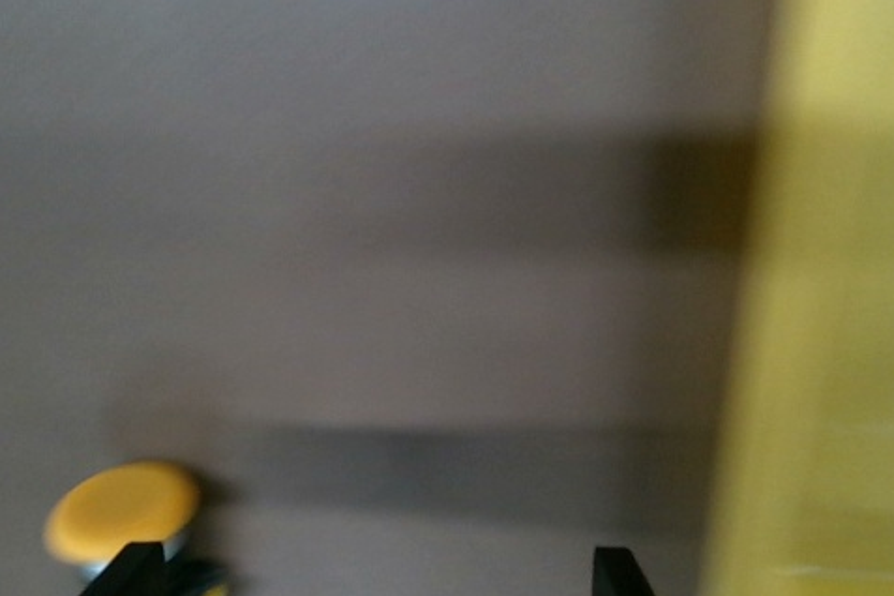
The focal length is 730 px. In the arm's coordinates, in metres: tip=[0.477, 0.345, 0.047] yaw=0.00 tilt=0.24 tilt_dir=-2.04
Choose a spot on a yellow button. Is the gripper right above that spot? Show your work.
Yellow button: at (137, 503)
Spot straight below the gripper: (416, 447)
Error right in the picture ≈ -0.081 m
Error up in the picture ≈ -0.014 m
Picture right, in the arm's axes = (cos(yaw), sin(yaw)) = (cos(0.00), sin(0.00)) = (1.000, 0.000)
Picture up, in the arm's axes = (-sin(yaw), cos(yaw)) = (0.000, 1.000)
Move = error right · picture right + error up · picture up = -0.081 · (1.000, 0.000) + (-0.014) · (0.000, 1.000) = (-0.081, -0.014) m
Goal = tip + move = (0.477, 0.345) + (-0.081, -0.014) = (0.396, 0.331) m
Length of the move = √((-0.081)² + (-0.014)²) = 0.082 m
Lined up (within 0.02 m)? 0.082 ≥ 0.02, so no
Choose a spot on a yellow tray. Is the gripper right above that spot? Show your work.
Yellow tray: at (870, 531)
Spot straight below the gripper: (416, 447)
Error right in the picture ≈ 0.131 m
Error up in the picture ≈ -0.022 m
Picture right, in the arm's axes = (cos(yaw), sin(yaw)) = (cos(0.00), sin(0.00)) = (1.000, 0.000)
Picture up, in the arm's axes = (-sin(yaw), cos(yaw)) = (0.000, 1.000)
Move = error right · picture right + error up · picture up = 0.131 · (1.000, 0.000) + (-0.022) · (0.000, 1.000) = (0.131, -0.022) m
Goal = tip + move = (0.477, 0.345) + (0.131, -0.022) = (0.608, 0.323) m
Length of the move = √(0.131² + (-0.022)²) = 0.133 m
Lined up (within 0.02 m)? 0.133 ≥ 0.02, so no
